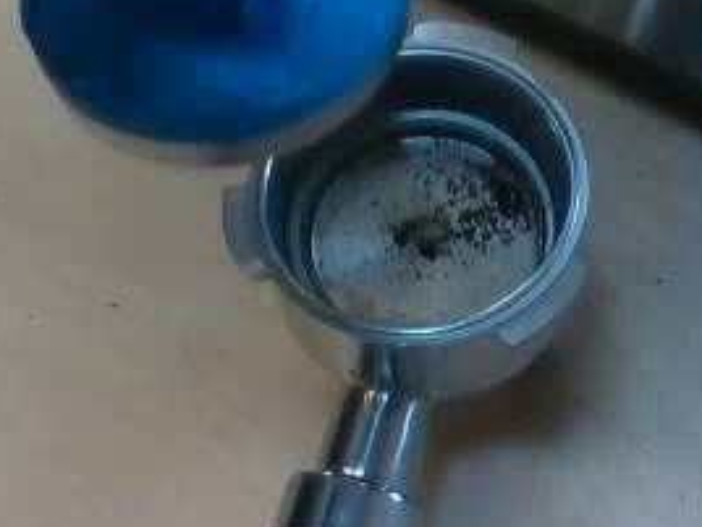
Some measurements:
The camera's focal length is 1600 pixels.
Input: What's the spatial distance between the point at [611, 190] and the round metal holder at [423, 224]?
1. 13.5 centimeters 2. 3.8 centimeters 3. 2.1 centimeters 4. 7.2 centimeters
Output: 4.
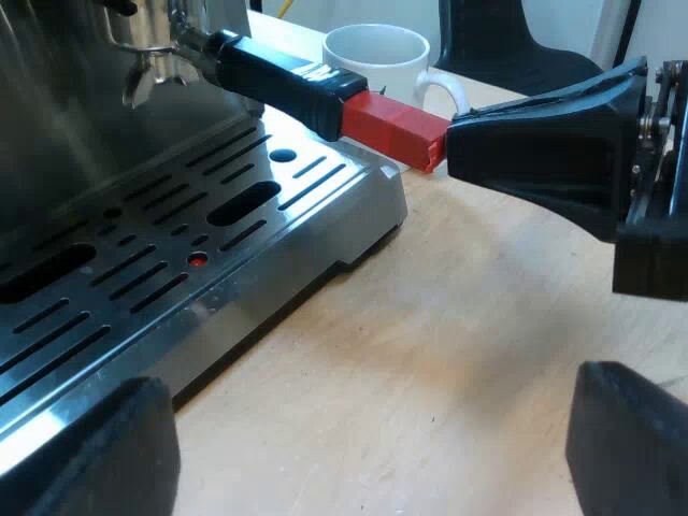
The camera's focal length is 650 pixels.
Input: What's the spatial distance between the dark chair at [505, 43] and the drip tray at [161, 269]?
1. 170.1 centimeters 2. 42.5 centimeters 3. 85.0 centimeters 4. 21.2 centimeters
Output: 3.
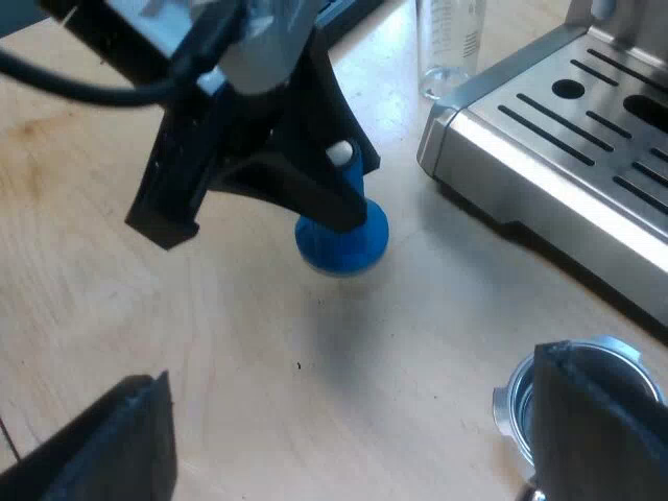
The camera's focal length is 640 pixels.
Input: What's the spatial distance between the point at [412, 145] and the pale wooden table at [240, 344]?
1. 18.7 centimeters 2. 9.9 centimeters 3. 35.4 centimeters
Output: 1.
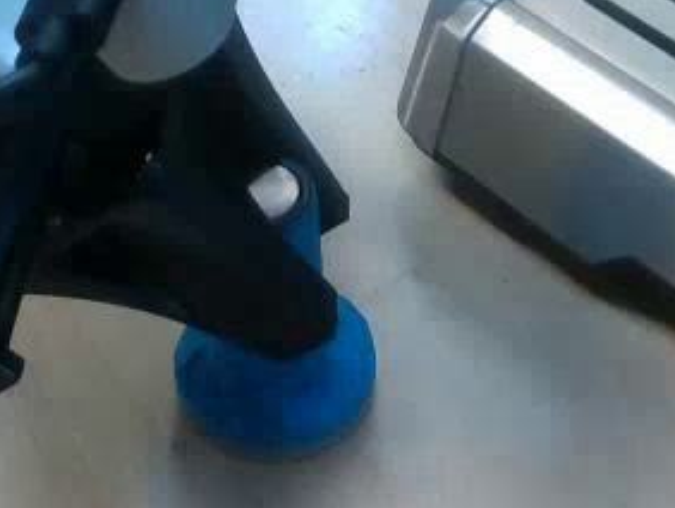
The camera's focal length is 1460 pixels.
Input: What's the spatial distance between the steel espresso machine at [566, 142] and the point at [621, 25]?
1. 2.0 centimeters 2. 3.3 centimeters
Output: 2.
